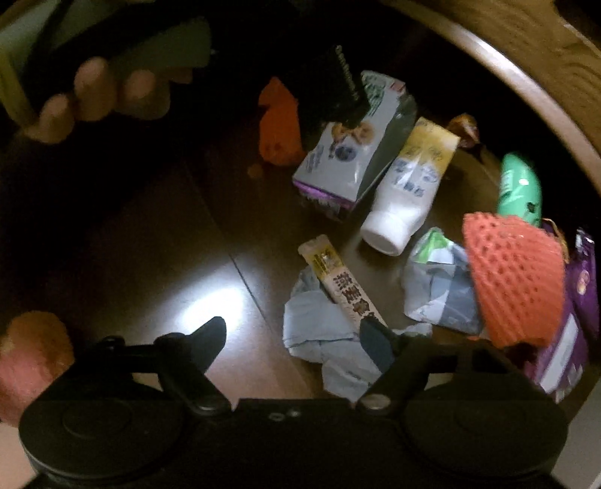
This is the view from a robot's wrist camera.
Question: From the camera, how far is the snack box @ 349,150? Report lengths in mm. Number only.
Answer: 208

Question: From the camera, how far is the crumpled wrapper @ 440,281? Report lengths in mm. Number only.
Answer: 206

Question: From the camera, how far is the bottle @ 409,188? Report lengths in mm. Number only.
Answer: 197

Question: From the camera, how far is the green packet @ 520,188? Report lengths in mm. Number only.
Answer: 196

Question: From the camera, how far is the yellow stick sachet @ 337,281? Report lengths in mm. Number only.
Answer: 238

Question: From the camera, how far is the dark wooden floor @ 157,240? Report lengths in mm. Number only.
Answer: 276

